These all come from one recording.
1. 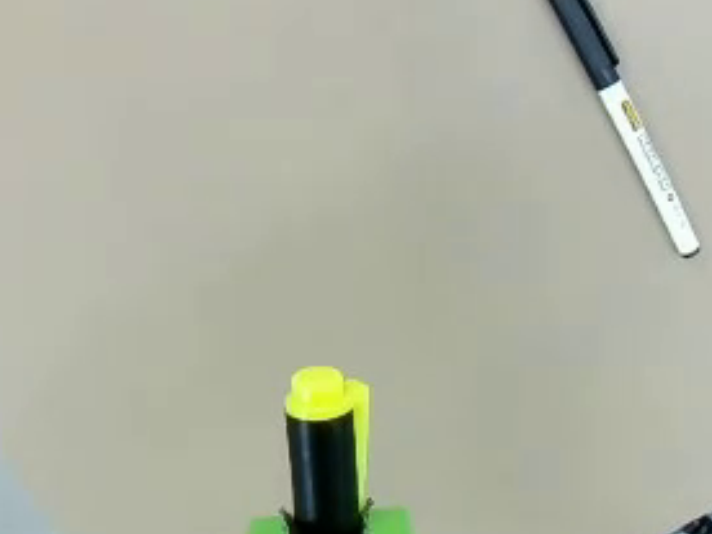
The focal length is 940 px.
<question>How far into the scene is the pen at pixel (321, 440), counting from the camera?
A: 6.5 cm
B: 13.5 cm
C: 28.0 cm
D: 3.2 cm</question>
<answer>B</answer>
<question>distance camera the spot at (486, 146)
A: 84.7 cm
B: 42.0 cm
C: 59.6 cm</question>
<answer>B</answer>
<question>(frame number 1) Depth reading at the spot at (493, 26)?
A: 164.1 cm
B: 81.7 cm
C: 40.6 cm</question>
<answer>C</answer>
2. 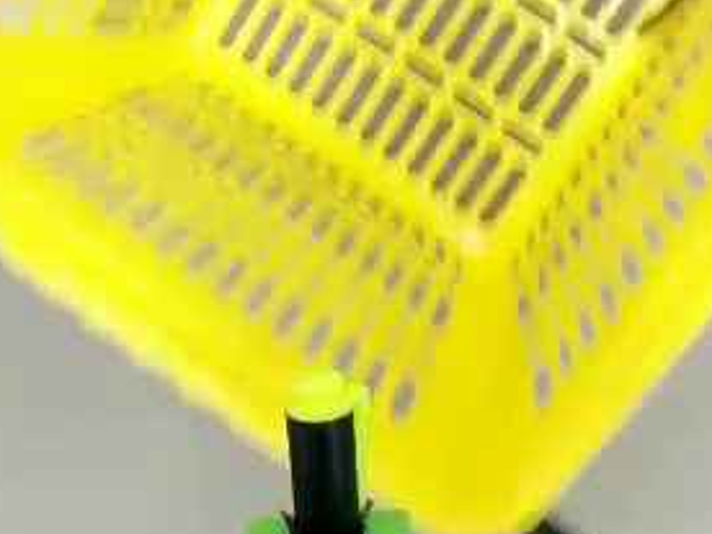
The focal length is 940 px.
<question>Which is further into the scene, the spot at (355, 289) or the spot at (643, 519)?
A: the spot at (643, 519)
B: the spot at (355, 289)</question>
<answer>A</answer>
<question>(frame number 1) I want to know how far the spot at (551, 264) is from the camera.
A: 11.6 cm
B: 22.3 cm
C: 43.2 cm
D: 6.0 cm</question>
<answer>C</answer>
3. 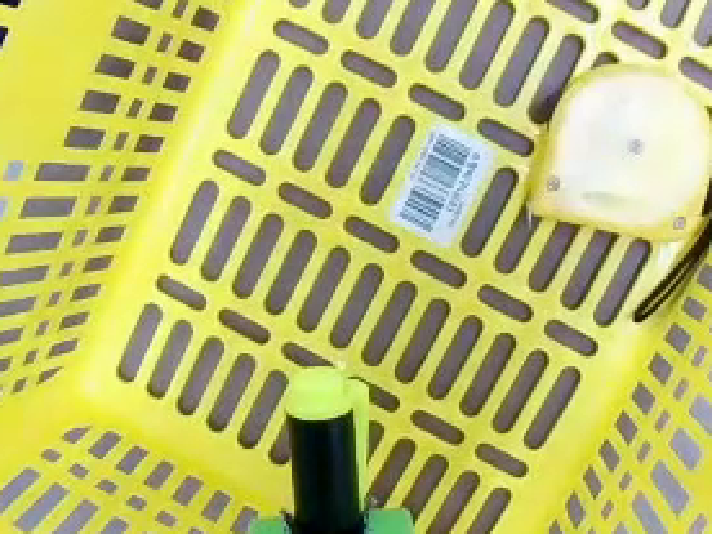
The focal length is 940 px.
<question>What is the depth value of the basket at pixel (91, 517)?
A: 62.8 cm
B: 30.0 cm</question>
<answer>B</answer>
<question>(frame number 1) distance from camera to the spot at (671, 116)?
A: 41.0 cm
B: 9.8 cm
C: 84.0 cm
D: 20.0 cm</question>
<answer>A</answer>
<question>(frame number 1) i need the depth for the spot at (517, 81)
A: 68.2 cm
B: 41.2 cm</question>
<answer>B</answer>
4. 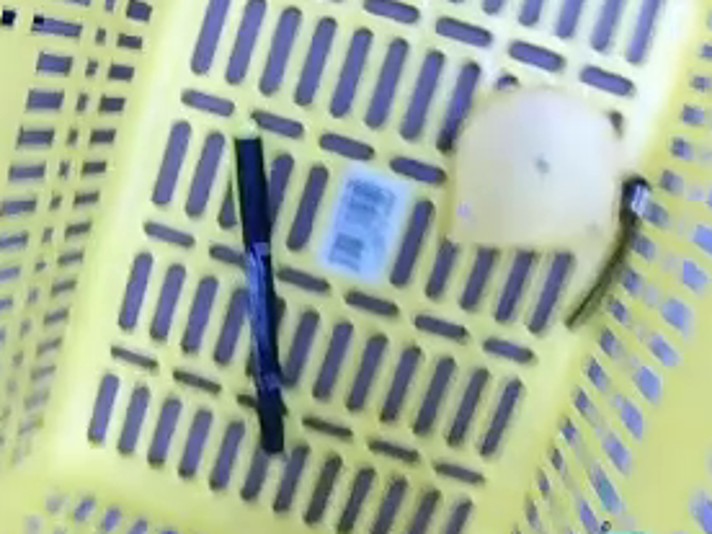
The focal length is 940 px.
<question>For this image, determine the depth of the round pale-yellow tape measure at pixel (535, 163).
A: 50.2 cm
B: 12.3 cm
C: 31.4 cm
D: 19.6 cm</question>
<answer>C</answer>
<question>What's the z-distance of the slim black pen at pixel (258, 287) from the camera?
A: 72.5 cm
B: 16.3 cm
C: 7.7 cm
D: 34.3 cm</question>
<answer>D</answer>
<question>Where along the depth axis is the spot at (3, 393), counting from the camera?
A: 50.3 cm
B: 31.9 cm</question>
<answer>B</answer>
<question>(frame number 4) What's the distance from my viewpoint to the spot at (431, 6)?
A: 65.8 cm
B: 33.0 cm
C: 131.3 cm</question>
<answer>B</answer>
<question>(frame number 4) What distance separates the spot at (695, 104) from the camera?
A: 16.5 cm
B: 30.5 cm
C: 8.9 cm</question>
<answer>B</answer>
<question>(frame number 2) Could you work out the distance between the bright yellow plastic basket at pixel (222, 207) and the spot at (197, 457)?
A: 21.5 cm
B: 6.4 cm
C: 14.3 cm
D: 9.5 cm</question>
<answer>A</answer>
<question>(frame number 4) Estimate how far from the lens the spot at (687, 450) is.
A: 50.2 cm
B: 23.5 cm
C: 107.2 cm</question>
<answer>B</answer>
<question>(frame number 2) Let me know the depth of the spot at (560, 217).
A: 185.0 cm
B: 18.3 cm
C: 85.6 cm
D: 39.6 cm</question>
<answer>D</answer>
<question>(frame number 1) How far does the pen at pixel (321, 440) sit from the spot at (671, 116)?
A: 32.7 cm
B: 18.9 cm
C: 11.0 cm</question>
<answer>A</answer>
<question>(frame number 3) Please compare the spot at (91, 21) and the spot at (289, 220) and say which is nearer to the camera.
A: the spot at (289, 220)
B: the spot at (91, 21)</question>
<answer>B</answer>
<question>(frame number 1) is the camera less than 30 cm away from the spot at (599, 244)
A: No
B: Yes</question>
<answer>A</answer>
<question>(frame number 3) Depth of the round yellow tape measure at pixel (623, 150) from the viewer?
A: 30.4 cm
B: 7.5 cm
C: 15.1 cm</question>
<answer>A</answer>
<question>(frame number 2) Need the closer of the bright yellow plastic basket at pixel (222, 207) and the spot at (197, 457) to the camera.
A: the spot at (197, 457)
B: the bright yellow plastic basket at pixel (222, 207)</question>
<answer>B</answer>
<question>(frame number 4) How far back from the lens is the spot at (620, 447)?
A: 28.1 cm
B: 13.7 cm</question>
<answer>A</answer>
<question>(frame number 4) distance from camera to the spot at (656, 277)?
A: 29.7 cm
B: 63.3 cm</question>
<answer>A</answer>
